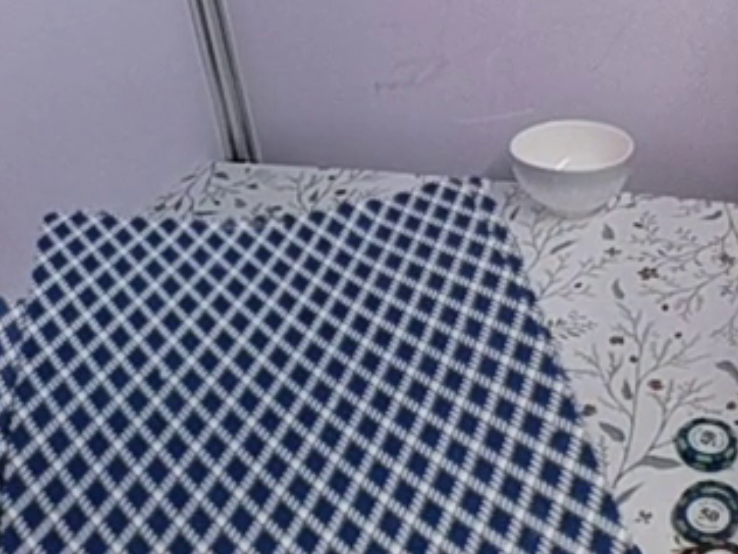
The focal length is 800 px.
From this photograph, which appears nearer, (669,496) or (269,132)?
(669,496)

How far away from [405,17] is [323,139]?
7.99 inches

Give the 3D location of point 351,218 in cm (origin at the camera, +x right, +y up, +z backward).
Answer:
(-0.2, 0.8, -10.9)

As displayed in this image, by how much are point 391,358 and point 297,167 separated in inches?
34.00

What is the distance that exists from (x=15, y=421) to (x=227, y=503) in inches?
0.97

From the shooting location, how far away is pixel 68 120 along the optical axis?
77.5 cm

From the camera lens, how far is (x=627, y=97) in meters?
0.796

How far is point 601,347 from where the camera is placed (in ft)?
1.914

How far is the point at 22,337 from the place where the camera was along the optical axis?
86mm

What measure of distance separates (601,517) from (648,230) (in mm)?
685

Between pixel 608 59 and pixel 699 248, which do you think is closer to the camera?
pixel 699 248

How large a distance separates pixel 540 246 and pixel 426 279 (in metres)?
0.634

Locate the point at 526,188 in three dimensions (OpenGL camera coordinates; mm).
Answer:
(150, 82, -743)

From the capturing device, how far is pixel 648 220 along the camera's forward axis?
727mm

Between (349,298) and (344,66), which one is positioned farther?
(344,66)

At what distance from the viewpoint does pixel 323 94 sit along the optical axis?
0.955 metres

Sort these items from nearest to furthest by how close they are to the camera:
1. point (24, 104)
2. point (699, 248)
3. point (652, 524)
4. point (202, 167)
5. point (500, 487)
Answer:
1. point (500, 487)
2. point (652, 524)
3. point (699, 248)
4. point (24, 104)
5. point (202, 167)

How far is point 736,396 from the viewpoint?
515mm

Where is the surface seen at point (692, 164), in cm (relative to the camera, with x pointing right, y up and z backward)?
(34.8, 11.5, -80.3)

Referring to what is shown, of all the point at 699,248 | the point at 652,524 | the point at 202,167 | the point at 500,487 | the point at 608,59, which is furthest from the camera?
the point at 202,167

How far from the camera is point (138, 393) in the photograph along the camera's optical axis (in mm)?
82

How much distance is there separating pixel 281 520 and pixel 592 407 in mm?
489

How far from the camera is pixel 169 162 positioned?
3.053ft
